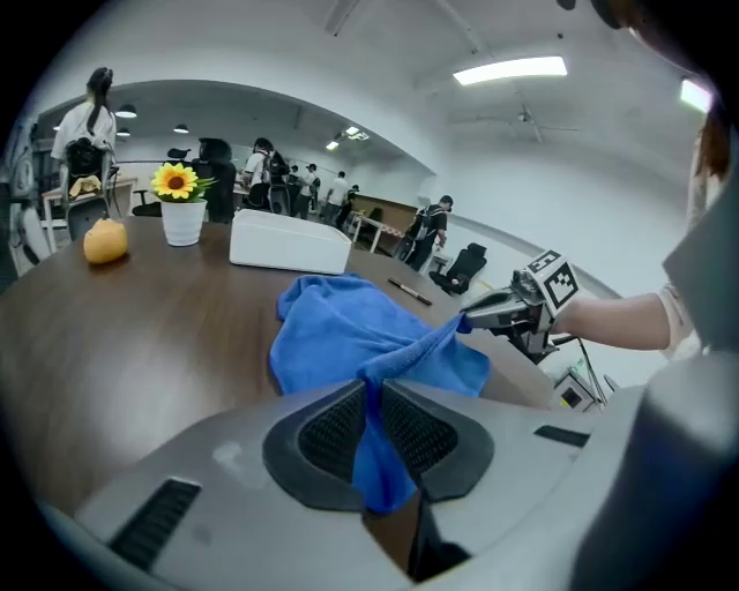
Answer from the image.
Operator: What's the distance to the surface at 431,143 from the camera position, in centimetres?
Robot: The surface at 431,143 sits about 239.9 cm away.
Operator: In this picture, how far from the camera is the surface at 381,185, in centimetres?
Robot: 431.0 cm.
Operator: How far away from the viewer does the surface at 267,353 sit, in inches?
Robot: 6.7 in from the camera.
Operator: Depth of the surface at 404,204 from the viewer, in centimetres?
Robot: Maybe 369.6 cm.
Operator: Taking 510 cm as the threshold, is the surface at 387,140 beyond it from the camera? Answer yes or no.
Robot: No
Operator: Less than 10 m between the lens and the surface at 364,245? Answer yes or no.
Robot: Yes
